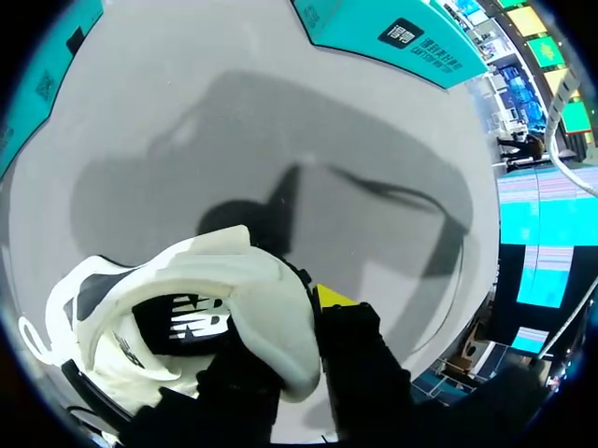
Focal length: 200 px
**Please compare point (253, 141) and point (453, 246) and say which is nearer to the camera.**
Point (253, 141)

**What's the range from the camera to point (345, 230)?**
195 millimeters

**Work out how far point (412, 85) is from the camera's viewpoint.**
256 millimeters

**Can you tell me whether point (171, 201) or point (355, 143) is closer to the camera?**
Point (171, 201)

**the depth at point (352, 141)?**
202 millimeters

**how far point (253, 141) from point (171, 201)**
90 millimeters

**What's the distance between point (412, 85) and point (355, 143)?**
211 millimeters

